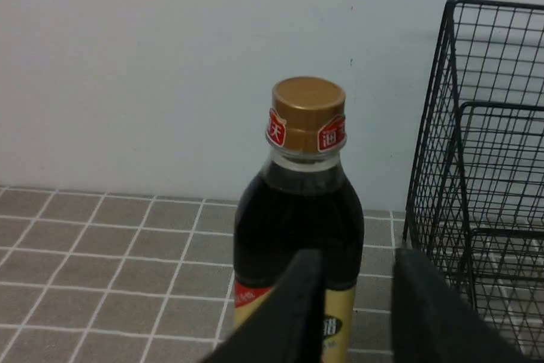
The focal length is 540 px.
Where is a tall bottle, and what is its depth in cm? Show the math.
Pixel: (300, 210)
Edge pixels: (237, 211), (363, 225)
Apparent size = √((363 - 237)² + (225 - 211)²) = 127 px
True size ≈ 5.8 cm
Depth = focal length × true size / apparent size = 540 × 5.8 / 127 = 24.7 cm
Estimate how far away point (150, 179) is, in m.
0.540
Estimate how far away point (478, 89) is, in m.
0.497
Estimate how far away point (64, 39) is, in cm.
45.6
